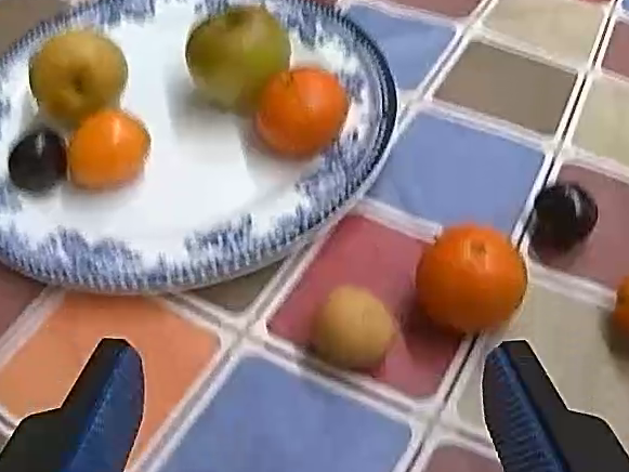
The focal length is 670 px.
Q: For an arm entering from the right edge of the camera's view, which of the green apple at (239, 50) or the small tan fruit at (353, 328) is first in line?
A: The small tan fruit
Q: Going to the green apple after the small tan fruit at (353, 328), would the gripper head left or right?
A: Left
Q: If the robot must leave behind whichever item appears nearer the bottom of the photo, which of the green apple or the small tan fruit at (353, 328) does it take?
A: The green apple
